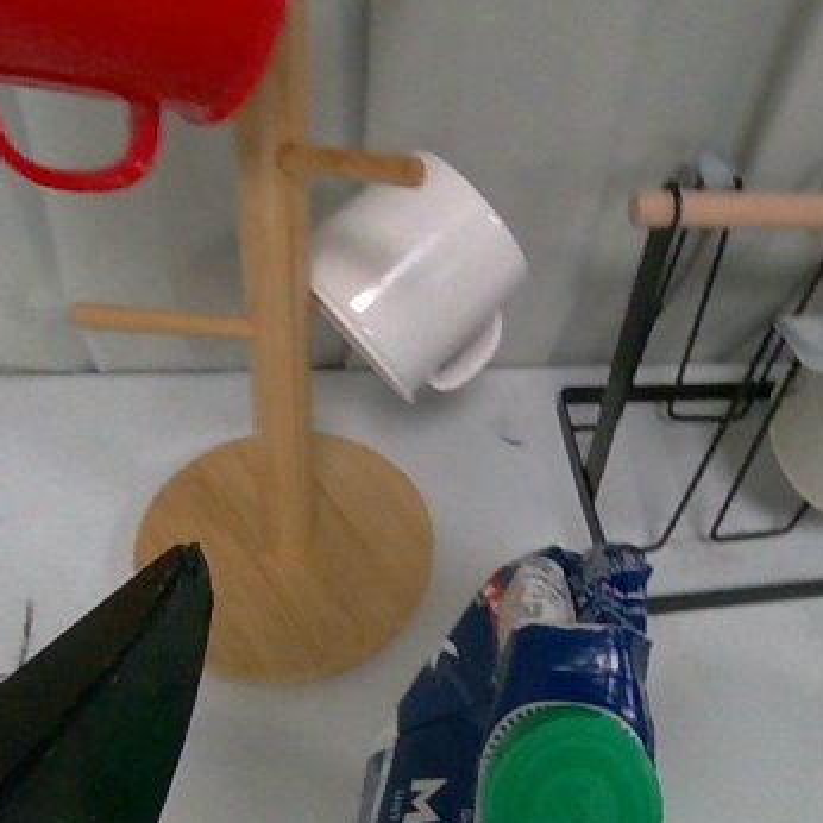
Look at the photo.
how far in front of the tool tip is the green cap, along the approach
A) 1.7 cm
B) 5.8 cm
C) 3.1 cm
A) 1.7 cm
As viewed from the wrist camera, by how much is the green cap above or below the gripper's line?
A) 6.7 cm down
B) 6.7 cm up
A) 6.7 cm down
